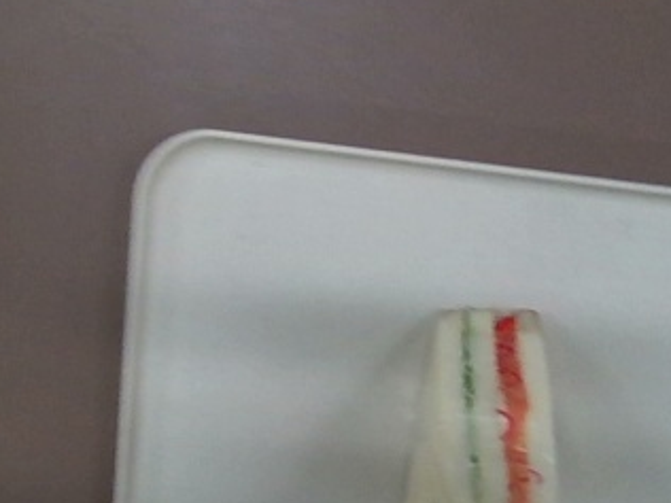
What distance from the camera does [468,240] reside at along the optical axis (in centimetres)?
39.1

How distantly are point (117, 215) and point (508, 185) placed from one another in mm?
183

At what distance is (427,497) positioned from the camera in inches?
14.35

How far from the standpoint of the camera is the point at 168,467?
404 millimetres

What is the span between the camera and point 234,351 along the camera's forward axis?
1.300 ft

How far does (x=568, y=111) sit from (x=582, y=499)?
7.58 inches

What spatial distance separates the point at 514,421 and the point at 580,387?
0.201ft

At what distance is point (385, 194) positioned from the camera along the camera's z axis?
0.39m

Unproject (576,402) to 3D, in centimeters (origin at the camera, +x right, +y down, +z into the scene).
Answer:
(11.9, 7.5, 40.1)

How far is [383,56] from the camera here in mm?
381

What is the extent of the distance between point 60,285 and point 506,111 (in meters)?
0.23

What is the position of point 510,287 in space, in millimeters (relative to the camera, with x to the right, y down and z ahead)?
(84, 18, 394)

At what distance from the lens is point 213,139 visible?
0.38 meters

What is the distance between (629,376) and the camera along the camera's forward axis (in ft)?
1.31

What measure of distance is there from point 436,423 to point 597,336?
0.10 metres

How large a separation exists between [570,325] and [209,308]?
17.4 cm

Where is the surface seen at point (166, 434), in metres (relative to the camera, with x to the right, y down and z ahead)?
(-0.083, 0.090, 0.402)

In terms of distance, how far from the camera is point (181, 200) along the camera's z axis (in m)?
0.39
